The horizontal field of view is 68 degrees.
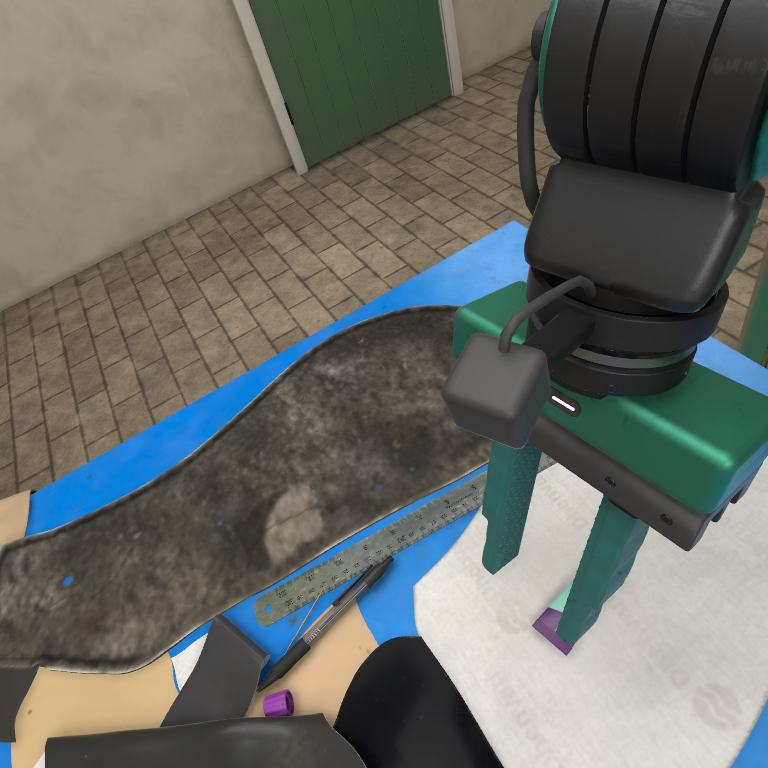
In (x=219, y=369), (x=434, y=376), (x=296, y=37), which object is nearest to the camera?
(x=434, y=376)

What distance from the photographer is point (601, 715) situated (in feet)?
1.138

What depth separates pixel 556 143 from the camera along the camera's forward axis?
17.9cm

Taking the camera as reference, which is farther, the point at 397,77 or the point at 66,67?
the point at 397,77

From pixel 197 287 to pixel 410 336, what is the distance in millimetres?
1696

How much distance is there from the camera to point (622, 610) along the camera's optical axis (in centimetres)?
38.3

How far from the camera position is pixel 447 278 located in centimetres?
65.8

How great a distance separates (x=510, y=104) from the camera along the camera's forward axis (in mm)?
2479

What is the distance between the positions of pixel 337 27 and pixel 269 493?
230.9 centimetres

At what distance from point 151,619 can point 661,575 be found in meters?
0.390

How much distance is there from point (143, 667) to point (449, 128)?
8.119 ft

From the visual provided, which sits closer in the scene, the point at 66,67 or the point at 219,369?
the point at 219,369

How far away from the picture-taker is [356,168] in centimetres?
242.7

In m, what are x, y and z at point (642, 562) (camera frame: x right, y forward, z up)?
(0.183, 0.400, -0.126)

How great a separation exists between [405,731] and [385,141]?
99.72 inches

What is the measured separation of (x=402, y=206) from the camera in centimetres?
214.1

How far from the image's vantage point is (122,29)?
6.575ft

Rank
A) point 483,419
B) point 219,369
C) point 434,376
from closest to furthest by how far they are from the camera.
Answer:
point 483,419
point 434,376
point 219,369

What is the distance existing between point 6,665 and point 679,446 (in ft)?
1.725

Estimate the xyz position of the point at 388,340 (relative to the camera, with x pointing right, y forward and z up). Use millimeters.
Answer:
(5, 609, 47)

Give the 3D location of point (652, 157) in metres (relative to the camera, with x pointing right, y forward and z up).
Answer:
(0.077, 0.162, 0.065)

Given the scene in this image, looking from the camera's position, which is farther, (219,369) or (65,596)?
(219,369)

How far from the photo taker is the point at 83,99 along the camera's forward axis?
81.30 inches
